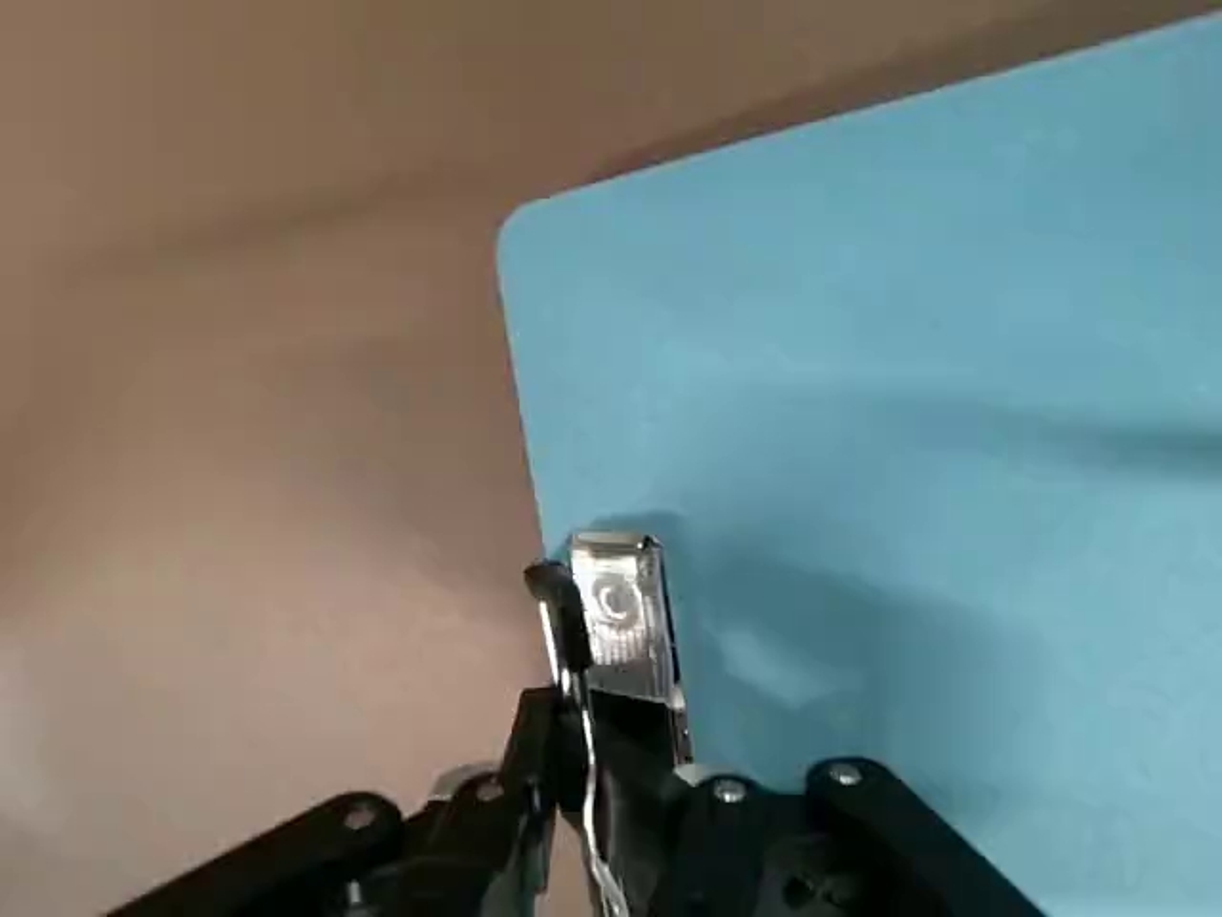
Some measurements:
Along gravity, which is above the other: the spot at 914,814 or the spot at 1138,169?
spot at 914,814
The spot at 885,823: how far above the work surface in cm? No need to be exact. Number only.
4
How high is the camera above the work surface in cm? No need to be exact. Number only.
13
